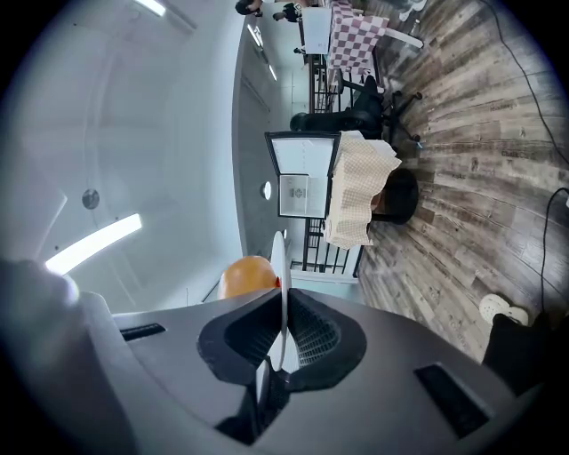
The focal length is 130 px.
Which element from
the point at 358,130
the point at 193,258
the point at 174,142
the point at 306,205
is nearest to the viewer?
the point at 358,130

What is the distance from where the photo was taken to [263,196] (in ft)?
12.686

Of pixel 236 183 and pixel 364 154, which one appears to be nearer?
pixel 364 154

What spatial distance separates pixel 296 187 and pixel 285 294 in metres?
1.390

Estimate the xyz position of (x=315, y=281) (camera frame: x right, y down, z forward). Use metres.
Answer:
(0.529, 1.023, 2.286)

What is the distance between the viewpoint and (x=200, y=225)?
2.593 metres

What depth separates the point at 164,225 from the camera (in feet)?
7.020

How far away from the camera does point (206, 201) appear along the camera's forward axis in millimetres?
2369

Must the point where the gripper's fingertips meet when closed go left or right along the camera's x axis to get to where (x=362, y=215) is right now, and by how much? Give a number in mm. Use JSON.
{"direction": "right", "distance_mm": 501}

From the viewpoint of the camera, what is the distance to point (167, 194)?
221.9 cm

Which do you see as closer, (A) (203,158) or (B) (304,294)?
(B) (304,294)

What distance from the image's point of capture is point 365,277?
72.44 inches

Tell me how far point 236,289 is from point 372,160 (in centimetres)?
98.3

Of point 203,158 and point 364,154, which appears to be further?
point 203,158

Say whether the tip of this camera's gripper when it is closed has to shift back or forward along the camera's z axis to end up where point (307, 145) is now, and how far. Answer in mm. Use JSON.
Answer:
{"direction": "forward", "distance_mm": 696}

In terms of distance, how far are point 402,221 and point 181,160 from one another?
141.29 inches

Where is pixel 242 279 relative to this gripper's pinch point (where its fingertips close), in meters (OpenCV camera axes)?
(-0.034, -0.002, 0.011)

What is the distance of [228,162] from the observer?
6.646 ft

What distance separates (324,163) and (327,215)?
51.4 centimetres

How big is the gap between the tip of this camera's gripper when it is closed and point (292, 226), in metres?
4.965

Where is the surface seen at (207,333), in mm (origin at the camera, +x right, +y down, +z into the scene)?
(-35, 50, 46)

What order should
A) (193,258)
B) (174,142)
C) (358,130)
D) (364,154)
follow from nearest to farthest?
(364,154)
(358,130)
(174,142)
(193,258)

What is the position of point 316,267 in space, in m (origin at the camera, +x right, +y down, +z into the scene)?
(0.663, 0.925, 2.745)

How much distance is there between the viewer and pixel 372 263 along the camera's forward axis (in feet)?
5.644

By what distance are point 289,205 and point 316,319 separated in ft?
4.772

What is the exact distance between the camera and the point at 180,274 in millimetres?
2296

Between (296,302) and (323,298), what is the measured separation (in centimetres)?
1.9
